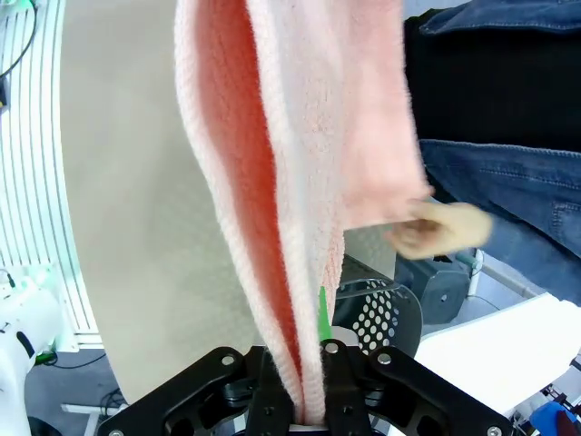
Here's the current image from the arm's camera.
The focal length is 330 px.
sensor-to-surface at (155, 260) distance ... 525 mm
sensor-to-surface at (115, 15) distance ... 397 mm
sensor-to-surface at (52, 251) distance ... 600 mm
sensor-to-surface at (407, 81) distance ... 531 mm
